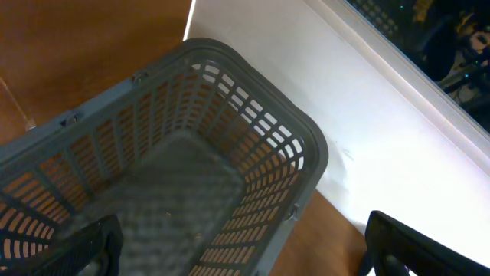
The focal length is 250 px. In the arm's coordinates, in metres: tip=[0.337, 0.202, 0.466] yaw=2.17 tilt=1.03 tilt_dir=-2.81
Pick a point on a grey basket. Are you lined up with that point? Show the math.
Grey basket: pixel (253, 130)
Where the gripper would land, going straight down: (146, 268)
Offset right in the image ≈ 0.142 m
Offset up in the image ≈ 0.242 m
Image right, in the arm's axes = (cos(yaw), sin(yaw)) = (cos(2.17), sin(2.17)) = (-0.564, 0.826)
Image up, in the arm's axes = (-sin(yaw), cos(yaw)) = (-0.826, -0.564)
Move = offset right · image right + offset up · image up = 0.142 · (-0.564, 0.826) + 0.242 · (-0.826, -0.564) = (-0.280, -0.019) m
Goal = tip + move = (0.337, 0.202) + (-0.280, -0.019) = (0.057, 0.183) m
Length of the move = √((-0.280)² + (-0.019)²) = 0.281 m
Lined up (within 0.02 m)? 0.281 ≥ 0.02, so no
